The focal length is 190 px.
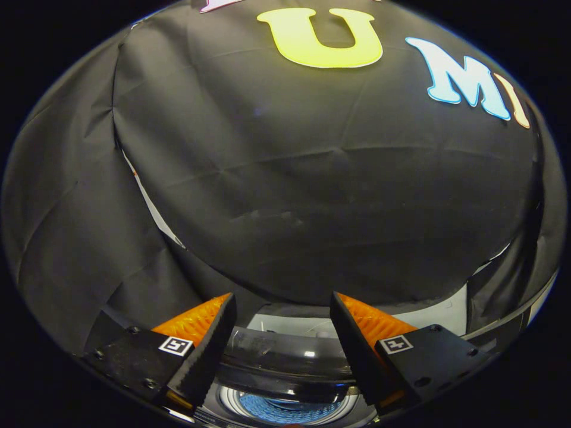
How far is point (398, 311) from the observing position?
0.82 meters

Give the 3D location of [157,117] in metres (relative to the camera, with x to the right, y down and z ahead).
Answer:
(-0.332, -0.287, 0.347)

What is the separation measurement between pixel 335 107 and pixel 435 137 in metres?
0.30

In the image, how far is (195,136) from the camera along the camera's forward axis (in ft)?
1.34

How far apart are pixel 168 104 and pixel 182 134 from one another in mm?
113

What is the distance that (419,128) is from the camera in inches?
14.25

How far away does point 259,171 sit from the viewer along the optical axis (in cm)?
49.4

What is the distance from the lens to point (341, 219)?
571 mm

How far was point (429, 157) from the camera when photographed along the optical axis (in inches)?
15.88

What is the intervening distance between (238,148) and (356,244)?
1.659ft

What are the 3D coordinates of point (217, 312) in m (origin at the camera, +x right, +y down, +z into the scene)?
(-0.046, 0.076, 0.107)

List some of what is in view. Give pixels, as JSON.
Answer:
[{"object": "washing machine", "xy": [287, 356]}]

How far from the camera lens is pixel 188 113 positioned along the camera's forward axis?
0.37 meters

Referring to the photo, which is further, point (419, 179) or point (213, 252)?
point (213, 252)

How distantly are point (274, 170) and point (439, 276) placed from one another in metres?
0.95

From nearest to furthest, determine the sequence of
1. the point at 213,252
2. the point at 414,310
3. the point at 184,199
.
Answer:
the point at 184,199, the point at 213,252, the point at 414,310

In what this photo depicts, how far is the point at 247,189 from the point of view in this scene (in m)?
0.52

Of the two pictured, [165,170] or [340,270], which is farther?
[340,270]
